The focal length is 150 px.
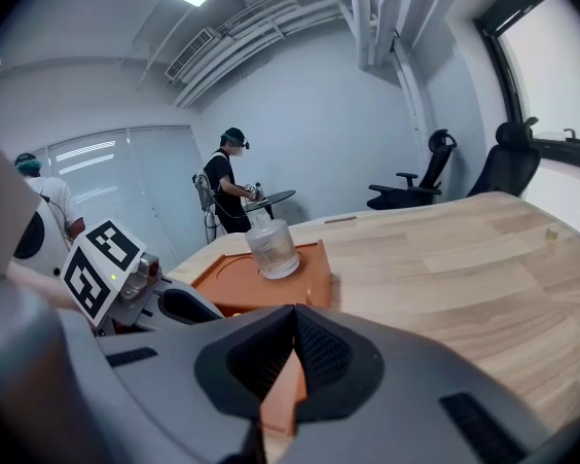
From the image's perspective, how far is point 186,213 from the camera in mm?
2114

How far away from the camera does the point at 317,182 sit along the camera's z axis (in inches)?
81.28

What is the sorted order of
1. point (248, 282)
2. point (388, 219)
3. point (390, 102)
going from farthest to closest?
point (390, 102) > point (388, 219) > point (248, 282)

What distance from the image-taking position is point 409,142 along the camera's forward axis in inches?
55.38

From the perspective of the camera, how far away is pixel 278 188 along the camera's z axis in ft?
7.562

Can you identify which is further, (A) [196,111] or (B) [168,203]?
(A) [196,111]

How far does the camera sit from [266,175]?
226.3cm

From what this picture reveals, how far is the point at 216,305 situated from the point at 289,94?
2390 millimetres

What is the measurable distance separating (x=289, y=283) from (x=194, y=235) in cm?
248.9

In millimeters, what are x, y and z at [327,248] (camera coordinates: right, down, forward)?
(100, 44, 407)

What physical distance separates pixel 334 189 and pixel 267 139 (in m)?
1.190

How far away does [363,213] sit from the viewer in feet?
1.797

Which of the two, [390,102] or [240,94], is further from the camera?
[240,94]

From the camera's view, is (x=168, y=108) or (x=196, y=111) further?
(x=196, y=111)

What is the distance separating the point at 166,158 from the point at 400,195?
2942 mm

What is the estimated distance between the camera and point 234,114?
1974 mm

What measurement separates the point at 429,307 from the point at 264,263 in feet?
0.821

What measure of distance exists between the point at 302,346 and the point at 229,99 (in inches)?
116.21

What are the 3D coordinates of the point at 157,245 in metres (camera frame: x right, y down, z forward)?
(-1.757, 0.188, 1.715)

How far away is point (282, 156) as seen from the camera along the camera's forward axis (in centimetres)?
205.9

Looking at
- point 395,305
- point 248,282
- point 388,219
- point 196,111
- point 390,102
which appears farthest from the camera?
point 196,111

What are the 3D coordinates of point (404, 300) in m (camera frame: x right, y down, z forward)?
(0.171, 0.105, 0.191)

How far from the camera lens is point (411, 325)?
0.154 m
